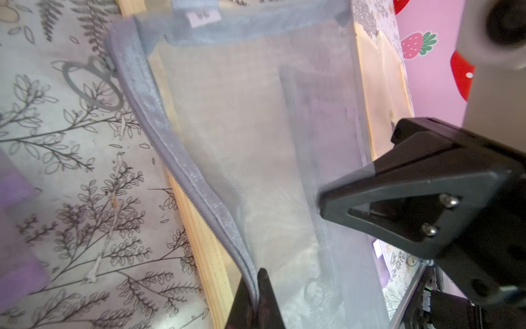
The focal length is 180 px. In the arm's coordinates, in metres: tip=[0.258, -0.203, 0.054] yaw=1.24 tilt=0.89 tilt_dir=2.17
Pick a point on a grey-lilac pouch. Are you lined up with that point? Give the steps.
Grey-lilac pouch: pixel (260, 133)
Going straight down, the gripper lands at: (227, 261)
Gap right in the picture ≈ 0.024 m
Gap up in the picture ≈ 0.087 m
Picture right, in the arm's axes = (cos(yaw), sin(yaw)) = (cos(1.24), sin(1.24)) = (0.325, 0.946)
Picture up, in the arm's axes = (-sin(yaw), cos(yaw)) = (-0.946, 0.325)
Move = gap right * picture right + gap up * picture up = 0.024 * (0.325, 0.946) + 0.087 * (-0.946, 0.325) = (-0.075, 0.051) m
Target = tip + move = (0.258, -0.203) + (-0.075, 0.051) = (0.183, -0.152) m
Length of the move = sqrt((-0.075)^2 + 0.051^2) = 0.091 m
Lined up (within 0.02 m)? 0.091 >= 0.02, so no
